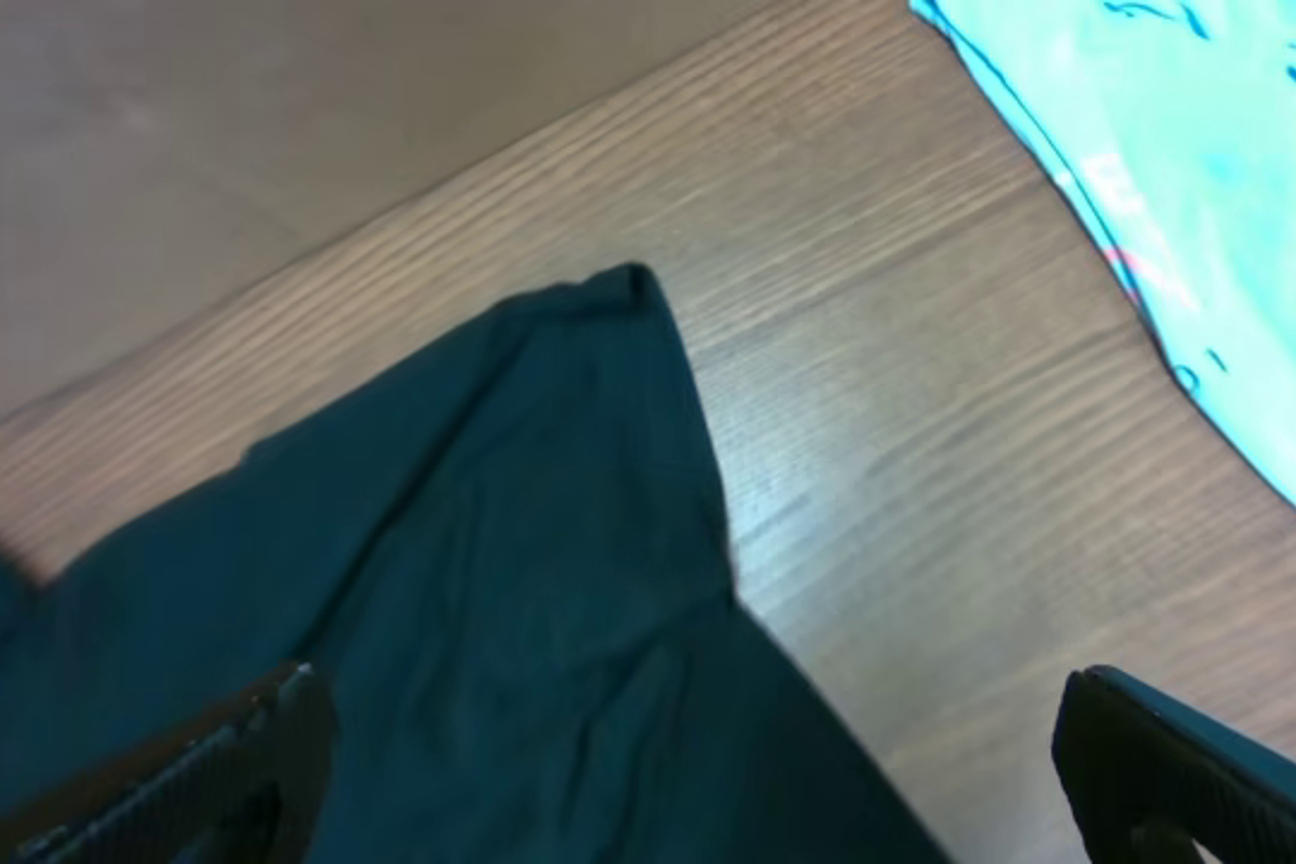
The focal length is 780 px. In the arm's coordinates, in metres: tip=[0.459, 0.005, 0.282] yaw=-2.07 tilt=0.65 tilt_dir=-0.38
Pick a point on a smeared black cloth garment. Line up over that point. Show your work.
Smeared black cloth garment: at (457, 543)
Where the gripper would land: (752, 631)
Offset right in the picture ≈ -0.151 m
Offset up in the picture ≈ 0.043 m
Picture right, in the arm's axes = (cos(yaw), sin(yaw)) = (cos(-2.07), sin(-2.07)) = (-0.479, -0.878)
Picture up, in the arm's axes = (-sin(yaw), cos(yaw)) = (0.878, -0.479)
Move = offset right × picture right + offset up × picture up = -0.151 × (-0.479, -0.878) + 0.043 × (0.878, -0.479) = (0.110, 0.112) m
Target = tip + move = (0.459, 0.005) + (0.110, 0.112) = (0.569, 0.117) m
Length of the move = √(0.110² + 0.112²) = 0.157 m
Lined up already (within 0.02 m)? 0.157 ≥ 0.02, so no
